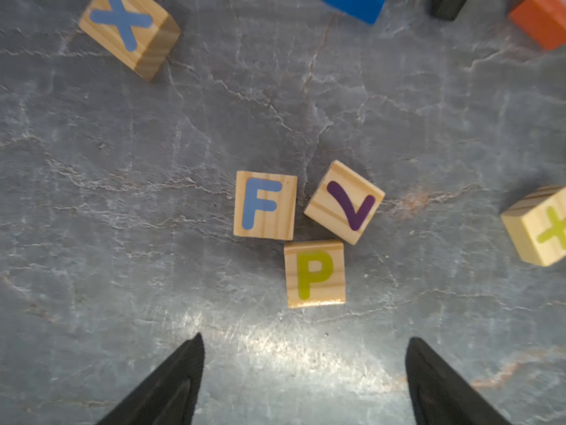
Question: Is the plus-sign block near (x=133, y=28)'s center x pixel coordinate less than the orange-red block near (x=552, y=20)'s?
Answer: yes

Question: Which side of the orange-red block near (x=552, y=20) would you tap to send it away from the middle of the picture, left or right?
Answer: left

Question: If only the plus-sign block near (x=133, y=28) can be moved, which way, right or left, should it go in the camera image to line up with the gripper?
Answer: right

